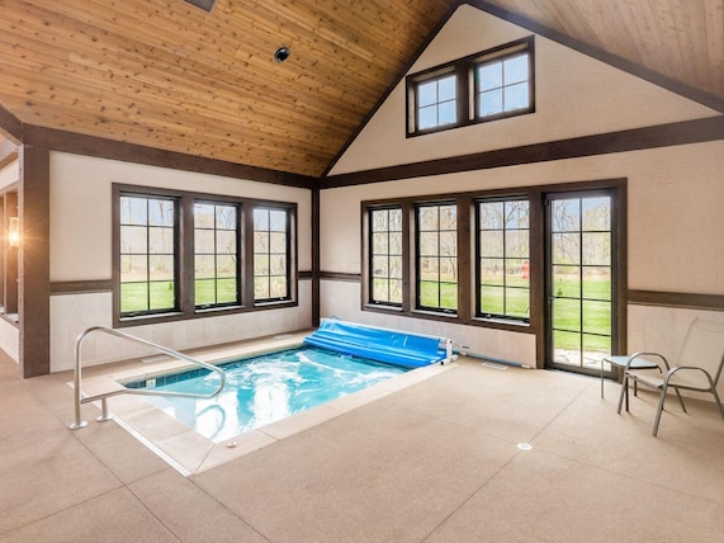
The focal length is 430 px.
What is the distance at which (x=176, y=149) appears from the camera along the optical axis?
6064 mm

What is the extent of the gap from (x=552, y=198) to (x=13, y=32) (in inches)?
235

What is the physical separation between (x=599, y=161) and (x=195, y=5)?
187 inches

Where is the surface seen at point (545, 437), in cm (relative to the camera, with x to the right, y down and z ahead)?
(150, 135, 352)

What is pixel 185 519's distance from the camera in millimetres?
2390

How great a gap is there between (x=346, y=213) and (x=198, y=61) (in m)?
3.47

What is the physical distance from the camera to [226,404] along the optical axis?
458 cm

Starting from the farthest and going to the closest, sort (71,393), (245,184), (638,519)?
1. (245,184)
2. (71,393)
3. (638,519)

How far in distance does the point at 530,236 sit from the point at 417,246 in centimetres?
186

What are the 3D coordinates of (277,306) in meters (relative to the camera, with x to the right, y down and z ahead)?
(-1.53, 0.62, 7.62)

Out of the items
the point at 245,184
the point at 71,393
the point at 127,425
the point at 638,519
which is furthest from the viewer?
the point at 245,184

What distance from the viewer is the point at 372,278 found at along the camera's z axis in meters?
7.50

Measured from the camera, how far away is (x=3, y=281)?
6.85 metres

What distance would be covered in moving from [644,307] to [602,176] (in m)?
1.54

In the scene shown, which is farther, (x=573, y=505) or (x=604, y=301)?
(x=604, y=301)

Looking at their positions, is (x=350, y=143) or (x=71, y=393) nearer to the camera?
(x=71, y=393)

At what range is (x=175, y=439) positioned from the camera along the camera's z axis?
3389mm

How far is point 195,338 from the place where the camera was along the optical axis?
646 cm

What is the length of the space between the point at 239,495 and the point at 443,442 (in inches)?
63.3

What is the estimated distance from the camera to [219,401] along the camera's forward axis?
15.2 feet

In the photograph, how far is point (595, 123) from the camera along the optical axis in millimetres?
5024

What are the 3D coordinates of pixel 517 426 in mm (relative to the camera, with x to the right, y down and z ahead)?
(1345, 1343, 3713)
